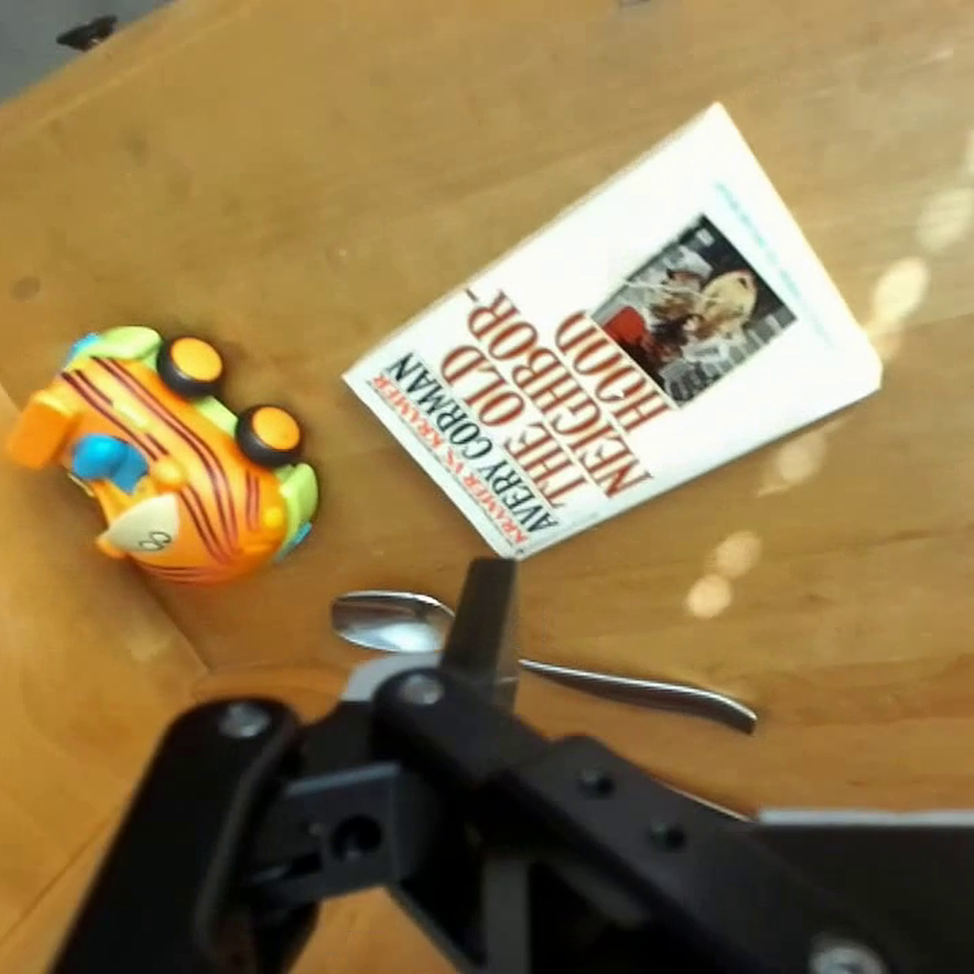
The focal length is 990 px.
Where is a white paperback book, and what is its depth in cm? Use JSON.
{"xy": [655, 340], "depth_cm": 34.9}
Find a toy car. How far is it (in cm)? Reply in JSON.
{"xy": [198, 482], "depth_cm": 41.2}
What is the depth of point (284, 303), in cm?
41.2
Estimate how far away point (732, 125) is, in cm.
31.7
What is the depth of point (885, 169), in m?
0.312
